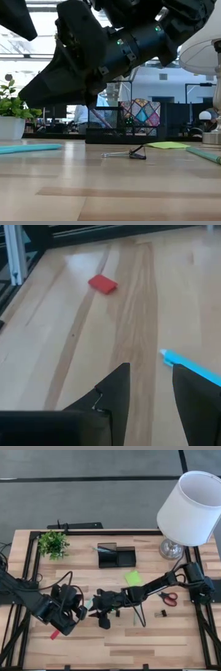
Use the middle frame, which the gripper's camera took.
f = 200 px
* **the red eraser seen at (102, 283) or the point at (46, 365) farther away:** The red eraser seen at (102, 283).
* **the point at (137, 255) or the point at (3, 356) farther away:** The point at (137, 255).
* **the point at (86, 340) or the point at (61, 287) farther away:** The point at (61, 287).
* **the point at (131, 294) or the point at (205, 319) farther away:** The point at (131, 294).
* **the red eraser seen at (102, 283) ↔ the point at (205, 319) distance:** 14.7 cm.
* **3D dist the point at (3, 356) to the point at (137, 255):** 23.3 cm.
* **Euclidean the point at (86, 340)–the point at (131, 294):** 8.4 cm.
